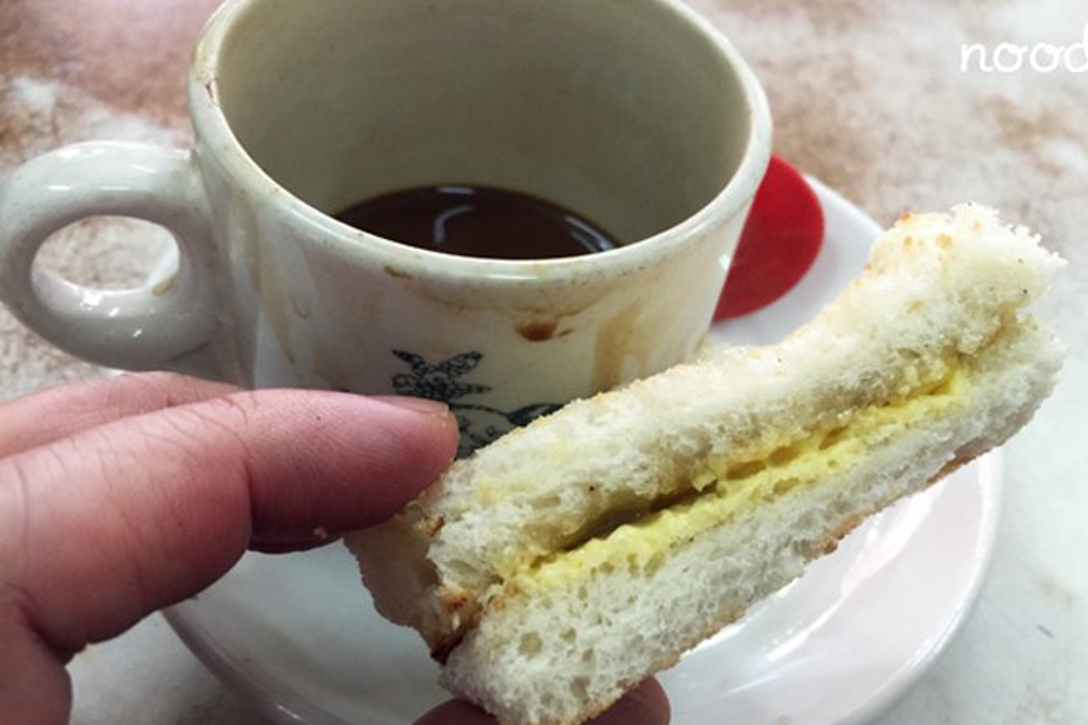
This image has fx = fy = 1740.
Estimate how far the black coffee @ column 480, row 223 lies from the yellow filling @ column 746, row 488 in the physical scene.
A: 0.084 metres
B: 0.121 metres
C: 0.040 metres
D: 0.058 metres
A: 0.084 metres
what depth is the black coffee @ column 480, row 223 at
A: 0.156 metres
B: 0.504 metres
C: 0.087 metres
D: 0.280 metres
D: 0.280 metres
Where along the depth axis is the white bread @ column 714, row 476, counting from the camera?
A: 0.115 metres
B: 0.218 metres
C: 0.781 metres
D: 0.412 metres
B: 0.218 metres
